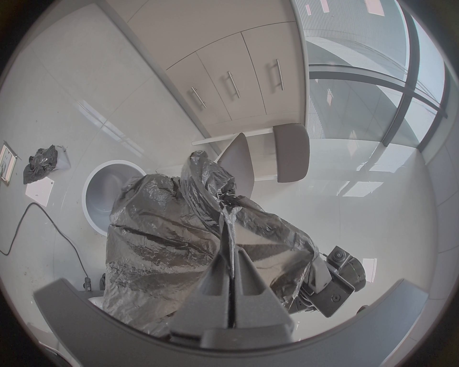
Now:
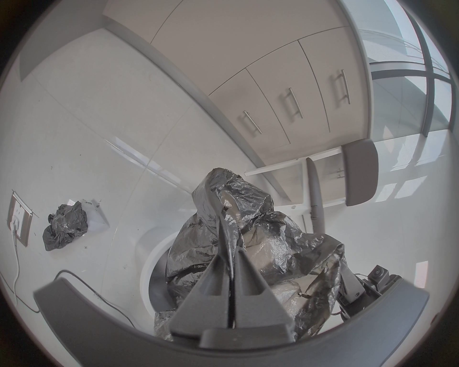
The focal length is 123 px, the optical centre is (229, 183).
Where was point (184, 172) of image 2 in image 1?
[132, 132]
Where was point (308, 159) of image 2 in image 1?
[241, 133]
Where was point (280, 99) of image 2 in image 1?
[222, 80]
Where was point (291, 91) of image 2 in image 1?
[229, 74]
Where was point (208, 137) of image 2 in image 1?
[160, 106]
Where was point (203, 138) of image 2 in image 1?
[155, 106]
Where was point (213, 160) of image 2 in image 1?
[161, 125]
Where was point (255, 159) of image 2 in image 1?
[203, 130]
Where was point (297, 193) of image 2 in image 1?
hidden
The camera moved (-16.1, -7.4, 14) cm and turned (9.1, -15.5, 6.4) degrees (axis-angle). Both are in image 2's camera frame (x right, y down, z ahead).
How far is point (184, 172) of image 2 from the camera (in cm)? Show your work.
In image 1: (132, 132)
Lens distortion: too large to triangulate
Depth: about 49.8 cm
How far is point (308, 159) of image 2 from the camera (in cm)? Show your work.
In image 1: (241, 133)
Lens distortion: too large to triangulate
Depth: about 52.9 cm
